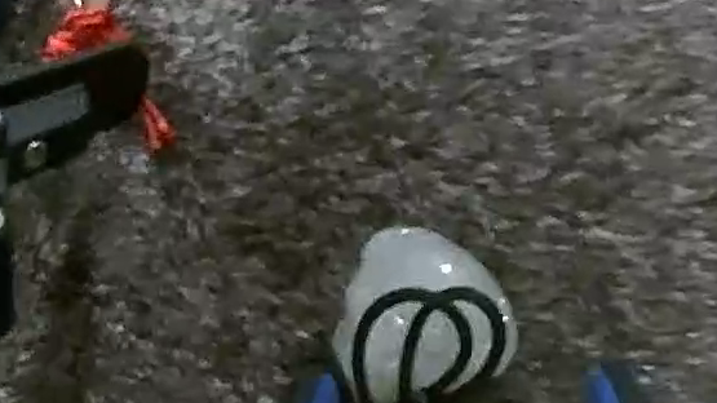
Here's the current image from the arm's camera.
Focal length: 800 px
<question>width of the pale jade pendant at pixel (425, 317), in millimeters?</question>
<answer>Somewhere near 31 mm.</answer>
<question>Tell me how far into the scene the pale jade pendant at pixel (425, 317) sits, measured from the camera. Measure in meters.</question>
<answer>Looks like 0.129 m.</answer>
